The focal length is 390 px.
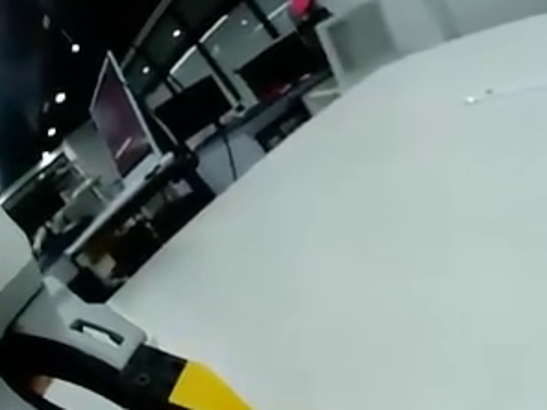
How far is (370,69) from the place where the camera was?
71.11 inches

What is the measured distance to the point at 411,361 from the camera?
156 millimetres

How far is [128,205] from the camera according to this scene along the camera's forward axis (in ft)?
2.30

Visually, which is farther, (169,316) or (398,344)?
(169,316)

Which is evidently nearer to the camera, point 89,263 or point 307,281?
point 307,281

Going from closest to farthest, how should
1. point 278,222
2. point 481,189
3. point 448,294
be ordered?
1. point 448,294
2. point 481,189
3. point 278,222

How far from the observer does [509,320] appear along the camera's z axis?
0.14m

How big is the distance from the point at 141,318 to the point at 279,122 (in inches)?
75.67

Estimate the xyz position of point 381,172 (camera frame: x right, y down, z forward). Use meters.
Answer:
(0.104, -0.034, 0.370)

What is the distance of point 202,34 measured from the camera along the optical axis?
150.24 inches

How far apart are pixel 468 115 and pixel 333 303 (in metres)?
0.28

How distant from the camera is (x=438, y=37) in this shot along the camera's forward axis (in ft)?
6.41

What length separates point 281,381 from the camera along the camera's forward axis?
0.19 meters

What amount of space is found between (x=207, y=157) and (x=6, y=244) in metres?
2.02

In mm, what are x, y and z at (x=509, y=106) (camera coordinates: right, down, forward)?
(236, -111, 337)

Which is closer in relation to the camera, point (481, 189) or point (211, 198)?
point (481, 189)

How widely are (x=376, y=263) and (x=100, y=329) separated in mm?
169

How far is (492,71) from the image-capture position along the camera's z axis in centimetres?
47.5

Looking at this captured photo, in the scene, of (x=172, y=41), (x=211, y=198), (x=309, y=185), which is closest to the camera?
(x=309, y=185)

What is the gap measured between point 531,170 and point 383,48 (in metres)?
1.81

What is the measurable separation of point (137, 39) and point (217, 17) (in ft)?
3.38

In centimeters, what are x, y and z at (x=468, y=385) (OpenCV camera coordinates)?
(7.8, 6.7, 12.7)

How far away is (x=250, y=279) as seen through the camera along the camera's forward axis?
329mm
